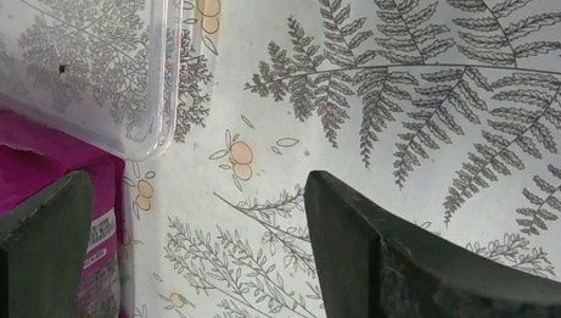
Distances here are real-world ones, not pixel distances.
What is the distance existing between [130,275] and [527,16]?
215 mm

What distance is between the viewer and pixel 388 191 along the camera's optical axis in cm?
18.9

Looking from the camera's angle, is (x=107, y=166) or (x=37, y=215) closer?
(x=37, y=215)

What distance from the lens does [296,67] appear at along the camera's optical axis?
7.43 inches

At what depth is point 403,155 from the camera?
18.2 cm

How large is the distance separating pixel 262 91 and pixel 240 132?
0.021 meters

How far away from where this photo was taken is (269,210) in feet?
0.708

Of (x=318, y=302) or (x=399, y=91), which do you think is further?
(x=318, y=302)

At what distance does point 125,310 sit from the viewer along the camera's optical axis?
11.20 inches

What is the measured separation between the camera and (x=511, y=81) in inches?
6.27

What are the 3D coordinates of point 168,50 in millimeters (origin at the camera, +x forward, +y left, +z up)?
(212, 47, 45)

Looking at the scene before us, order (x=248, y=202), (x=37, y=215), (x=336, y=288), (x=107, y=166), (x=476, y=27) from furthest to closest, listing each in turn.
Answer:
(x=107, y=166) → (x=248, y=202) → (x=476, y=27) → (x=336, y=288) → (x=37, y=215)

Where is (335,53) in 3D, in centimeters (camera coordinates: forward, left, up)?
(18.0, -1.8, 3.6)

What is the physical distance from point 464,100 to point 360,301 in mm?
86

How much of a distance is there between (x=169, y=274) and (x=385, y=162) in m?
0.127

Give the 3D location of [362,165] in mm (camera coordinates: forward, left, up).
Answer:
(190, -27, -2)

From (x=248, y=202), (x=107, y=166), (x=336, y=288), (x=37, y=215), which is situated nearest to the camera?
(x=37, y=215)

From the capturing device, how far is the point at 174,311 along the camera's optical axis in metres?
0.265

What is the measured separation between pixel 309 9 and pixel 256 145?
5.8 centimetres

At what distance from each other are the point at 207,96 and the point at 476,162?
10.1 centimetres

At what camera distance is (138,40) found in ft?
0.716

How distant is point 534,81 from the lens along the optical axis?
0.514 feet
